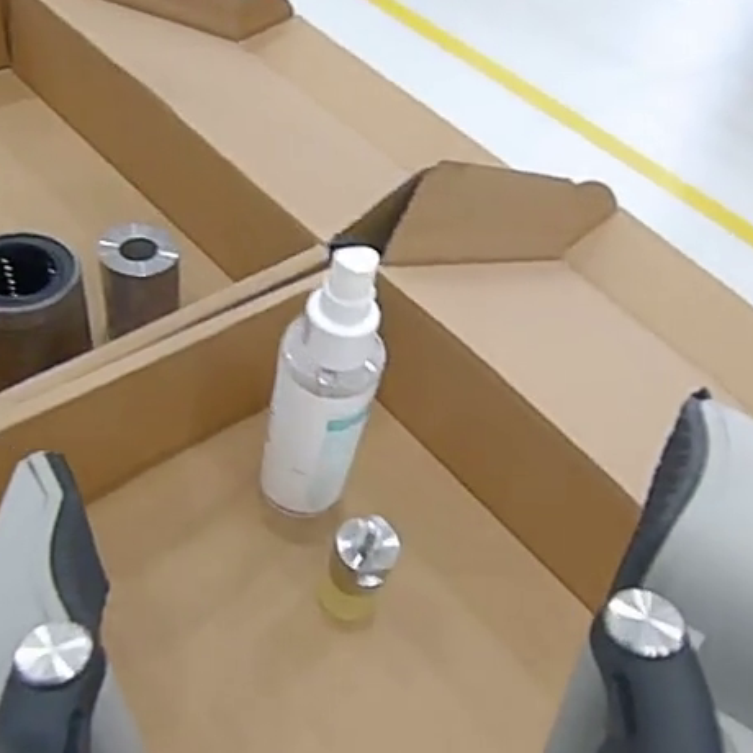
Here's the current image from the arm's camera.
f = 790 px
Question: Exceeds 2 centimeters in width: the white spray bottle? (yes/no)
Answer: Yes.

Question: How far are the small capped vial at (359, 570) and the white spray bottle at (326, 392) from each other? In centimetres, please. Number only.
Answer: 7.0

Question: Report the depth value at the small capped vial. In centimetres, please. Number only.
Answer: 30.3

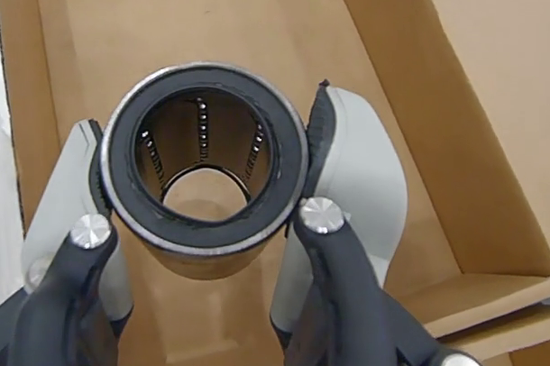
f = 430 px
Question: Exceeds 11 centimeters in width: the bearing? (yes/no)
Answer: No.

Question: Report the depth value at the bearing. In centimetres, please. Number only.
Answer: 10.2

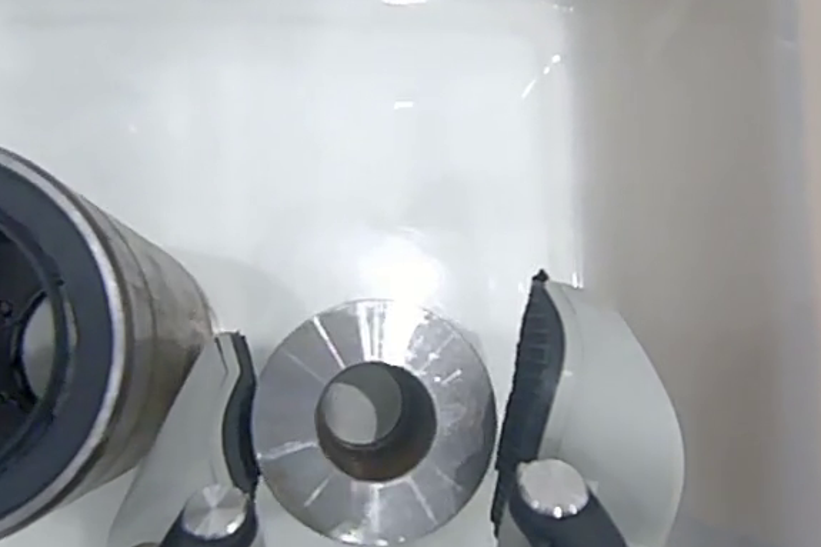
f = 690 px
Question: Exceeds 6 centimeters in width: the metal bushing? (yes/no)
Answer: No.

Question: Report the depth value at the metal bushing. In centimetres, please. Number only.
Answer: 10.2

